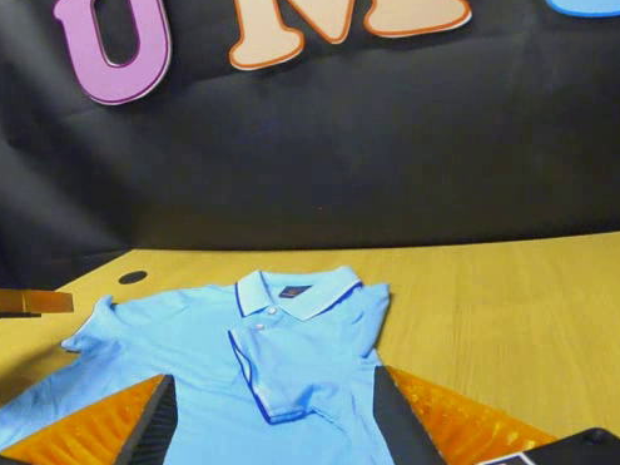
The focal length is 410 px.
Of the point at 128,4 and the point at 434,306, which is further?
the point at 128,4

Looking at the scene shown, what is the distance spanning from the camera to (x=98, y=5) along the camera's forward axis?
0.53 meters

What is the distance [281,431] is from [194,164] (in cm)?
50.1

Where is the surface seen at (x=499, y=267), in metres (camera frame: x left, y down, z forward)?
(-0.242, 0.054, 0.472)

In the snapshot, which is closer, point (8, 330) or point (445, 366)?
point (445, 366)

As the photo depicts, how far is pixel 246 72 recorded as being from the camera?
0.55 metres

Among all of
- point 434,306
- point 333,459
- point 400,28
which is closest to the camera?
point 333,459

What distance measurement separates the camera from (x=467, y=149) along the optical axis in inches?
20.15

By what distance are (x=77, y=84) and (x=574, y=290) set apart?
2.817 feet

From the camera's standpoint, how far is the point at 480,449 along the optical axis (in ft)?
0.29

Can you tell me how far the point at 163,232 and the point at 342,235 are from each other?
340 millimetres

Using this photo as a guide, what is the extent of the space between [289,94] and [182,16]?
0.23 metres

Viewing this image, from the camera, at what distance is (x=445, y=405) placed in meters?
0.12

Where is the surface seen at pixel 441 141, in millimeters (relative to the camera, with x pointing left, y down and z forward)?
(-183, -139, 518)

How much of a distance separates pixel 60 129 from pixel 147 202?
25.5cm

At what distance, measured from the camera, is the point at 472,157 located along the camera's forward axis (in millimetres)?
515

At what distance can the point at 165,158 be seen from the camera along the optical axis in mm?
647

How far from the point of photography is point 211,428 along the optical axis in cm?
29.0

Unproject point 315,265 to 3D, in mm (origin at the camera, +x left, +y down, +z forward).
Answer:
(-8, 55, 589)

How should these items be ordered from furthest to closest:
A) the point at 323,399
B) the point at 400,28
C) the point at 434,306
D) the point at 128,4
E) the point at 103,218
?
1. the point at 103,218
2. the point at 128,4
3. the point at 400,28
4. the point at 434,306
5. the point at 323,399

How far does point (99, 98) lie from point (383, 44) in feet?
1.63

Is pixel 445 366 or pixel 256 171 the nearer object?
pixel 445 366

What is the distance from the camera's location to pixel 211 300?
0.52 m
